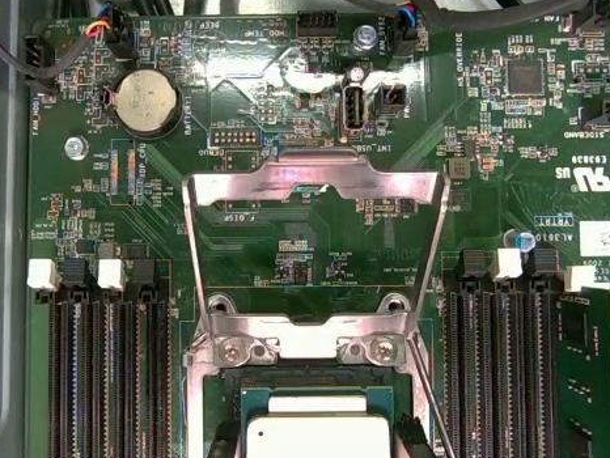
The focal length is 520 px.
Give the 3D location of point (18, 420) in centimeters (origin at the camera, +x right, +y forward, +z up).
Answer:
(-9.0, 15.8, -6.0)

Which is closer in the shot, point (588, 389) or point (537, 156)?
point (588, 389)

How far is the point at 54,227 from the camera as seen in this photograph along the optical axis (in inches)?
6.43

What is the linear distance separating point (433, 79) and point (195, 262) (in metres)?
0.097

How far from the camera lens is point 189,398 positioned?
16.1 cm

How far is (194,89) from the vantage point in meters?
0.167

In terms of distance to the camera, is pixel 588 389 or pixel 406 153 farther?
pixel 406 153

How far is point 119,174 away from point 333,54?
80 millimetres

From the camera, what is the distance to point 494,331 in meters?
0.164

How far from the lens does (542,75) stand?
17.1 cm

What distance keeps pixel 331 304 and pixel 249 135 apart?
0.198 feet

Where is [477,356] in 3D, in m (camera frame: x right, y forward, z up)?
(0.053, 0.164, -0.040)

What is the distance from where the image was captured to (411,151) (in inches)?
6.66

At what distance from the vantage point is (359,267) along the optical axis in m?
0.167

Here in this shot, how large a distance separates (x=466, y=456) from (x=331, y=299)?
64mm

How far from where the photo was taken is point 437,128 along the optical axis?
0.170 meters

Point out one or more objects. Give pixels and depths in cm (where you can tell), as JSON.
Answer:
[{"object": "cpu cover", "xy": [310, 181]}, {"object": "silver coin battery", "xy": [144, 102], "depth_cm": 16.0}, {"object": "motherboard", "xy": [488, 122], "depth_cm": 17.0}]
